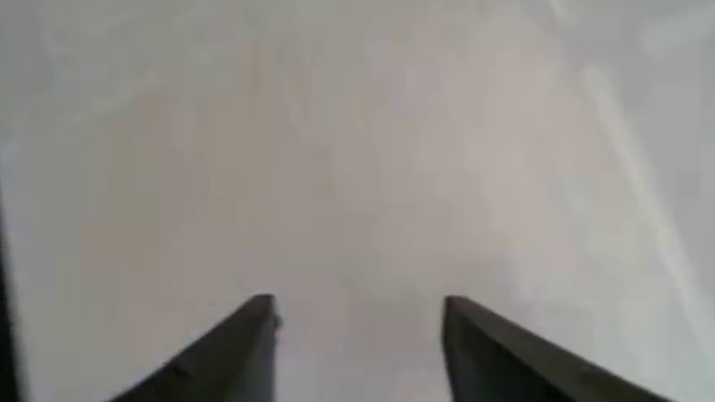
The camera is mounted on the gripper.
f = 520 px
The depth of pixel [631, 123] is 229 millimeters.
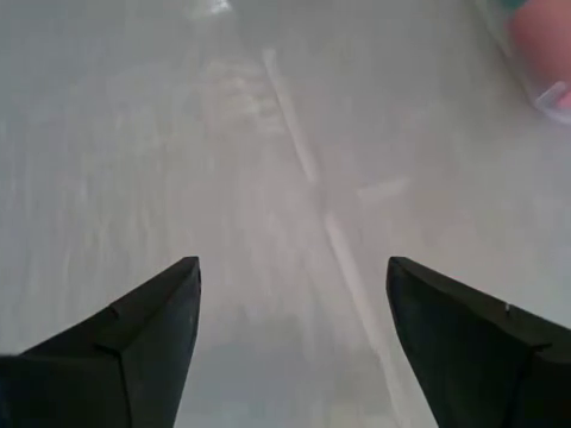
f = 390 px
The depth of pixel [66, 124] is 231 millimeters.
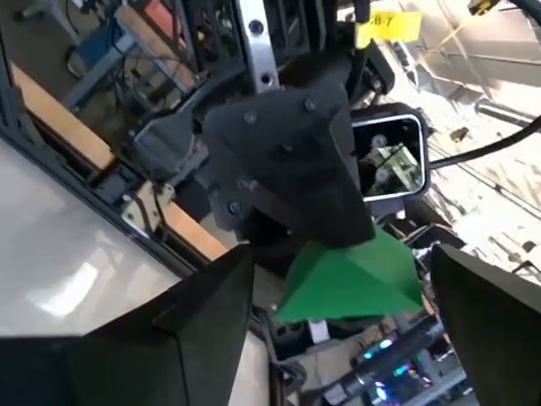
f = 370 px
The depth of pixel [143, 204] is 564 millimeters.
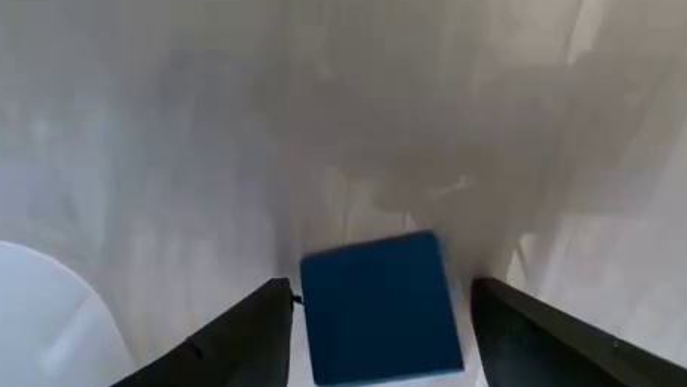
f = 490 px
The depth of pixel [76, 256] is 108 millimeters.
